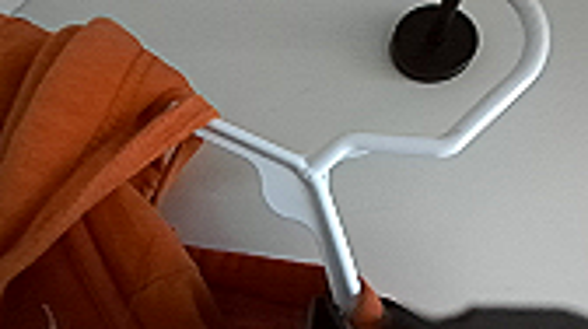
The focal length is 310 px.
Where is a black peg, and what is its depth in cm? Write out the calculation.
Pixel: (432, 43)
Opposite edges: (394, 62), (469, 25)
Size in the image = √((469 - 394)² + (62 - 25)²) = 84 px
Real size ≈ 4.7 cm
Distance = focal length × real size / size in the image = 310 × 4.7 / 84 = 17.3 cm
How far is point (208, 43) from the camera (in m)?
0.203
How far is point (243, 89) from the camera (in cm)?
19.6
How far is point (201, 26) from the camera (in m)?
0.206
